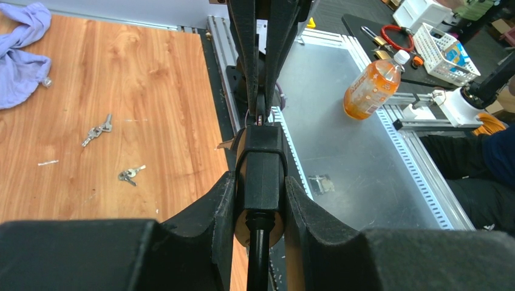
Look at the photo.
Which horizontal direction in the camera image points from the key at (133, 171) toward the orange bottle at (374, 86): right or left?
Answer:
right
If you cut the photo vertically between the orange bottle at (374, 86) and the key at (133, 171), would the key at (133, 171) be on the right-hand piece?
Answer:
no
